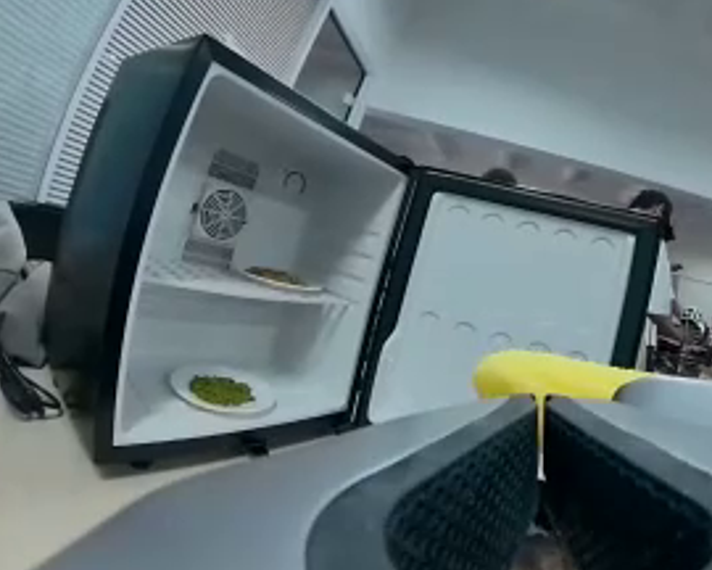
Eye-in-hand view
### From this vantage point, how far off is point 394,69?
Somewhere near 2.81 metres.

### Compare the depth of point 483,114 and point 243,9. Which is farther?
The farther one is point 483,114.

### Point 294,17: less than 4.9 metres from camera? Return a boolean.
true

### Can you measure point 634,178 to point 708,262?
About 1.66 metres.

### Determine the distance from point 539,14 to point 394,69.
~1.20 metres

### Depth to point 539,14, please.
Somewhere near 2.28 metres.

